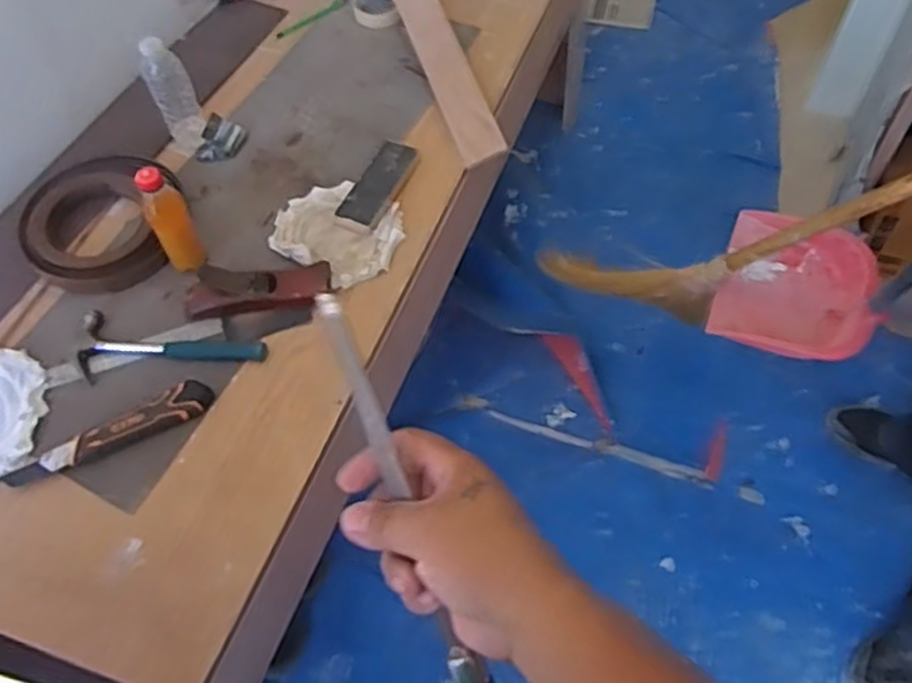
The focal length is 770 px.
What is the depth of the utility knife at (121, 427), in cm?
90.9
